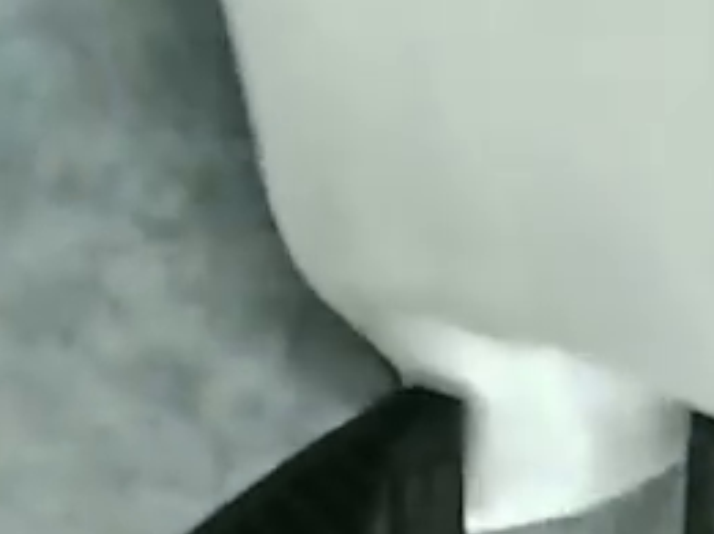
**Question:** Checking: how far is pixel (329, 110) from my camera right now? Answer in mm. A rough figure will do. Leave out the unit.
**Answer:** 96

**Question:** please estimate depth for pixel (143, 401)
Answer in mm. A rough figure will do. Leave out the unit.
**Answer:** 117

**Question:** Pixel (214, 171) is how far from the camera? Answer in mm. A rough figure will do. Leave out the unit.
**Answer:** 101

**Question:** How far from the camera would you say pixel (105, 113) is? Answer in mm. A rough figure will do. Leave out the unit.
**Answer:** 98

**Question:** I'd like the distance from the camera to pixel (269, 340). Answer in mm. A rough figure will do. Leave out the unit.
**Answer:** 113

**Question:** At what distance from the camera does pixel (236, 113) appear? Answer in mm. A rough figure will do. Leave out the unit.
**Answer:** 98

